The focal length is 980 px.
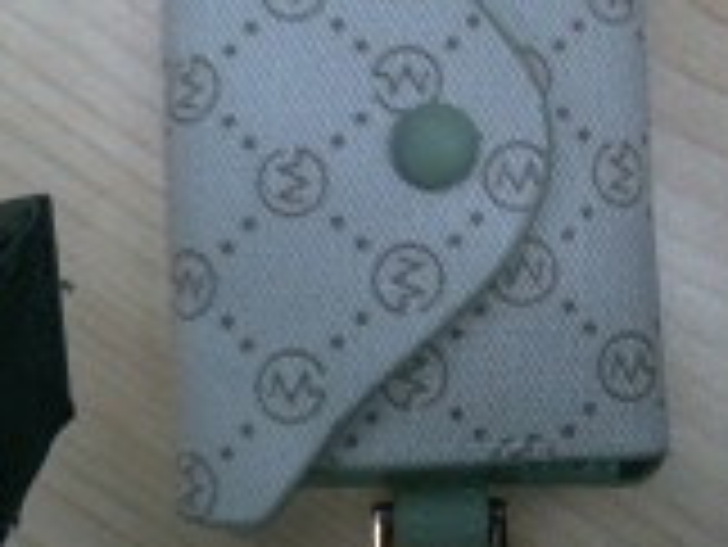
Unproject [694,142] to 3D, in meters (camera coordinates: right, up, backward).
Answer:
(0.049, 0.020, -0.145)

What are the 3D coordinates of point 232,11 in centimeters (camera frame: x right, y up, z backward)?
(-1.6, 3.2, -11.9)

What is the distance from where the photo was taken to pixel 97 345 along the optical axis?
141mm

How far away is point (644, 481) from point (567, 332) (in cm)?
3.1

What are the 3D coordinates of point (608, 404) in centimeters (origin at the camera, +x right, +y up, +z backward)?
(3.0, -1.6, -12.3)

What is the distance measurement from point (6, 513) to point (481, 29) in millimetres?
71

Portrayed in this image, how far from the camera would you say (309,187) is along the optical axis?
0.378ft

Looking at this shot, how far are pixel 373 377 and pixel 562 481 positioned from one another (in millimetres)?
39

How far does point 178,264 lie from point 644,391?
60 mm

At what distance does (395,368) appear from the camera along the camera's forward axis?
0.114 metres

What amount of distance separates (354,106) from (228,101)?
0.63 inches

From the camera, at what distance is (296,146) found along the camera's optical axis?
0.379 ft

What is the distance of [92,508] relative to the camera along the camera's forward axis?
0.141m

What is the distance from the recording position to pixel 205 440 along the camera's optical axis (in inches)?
4.69

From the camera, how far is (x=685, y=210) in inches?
5.70

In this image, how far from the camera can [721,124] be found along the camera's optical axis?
0.145 meters

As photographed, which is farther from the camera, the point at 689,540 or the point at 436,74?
the point at 689,540

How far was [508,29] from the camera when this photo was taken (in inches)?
4.72

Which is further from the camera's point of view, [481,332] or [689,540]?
[689,540]

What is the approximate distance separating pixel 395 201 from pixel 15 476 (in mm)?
51

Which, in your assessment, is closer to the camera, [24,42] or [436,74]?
[436,74]
